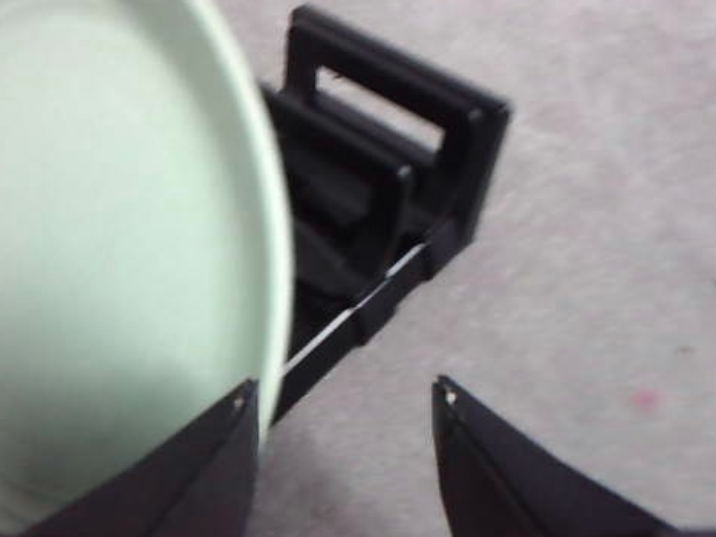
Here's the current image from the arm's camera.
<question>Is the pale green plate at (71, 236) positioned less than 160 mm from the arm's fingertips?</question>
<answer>yes</answer>
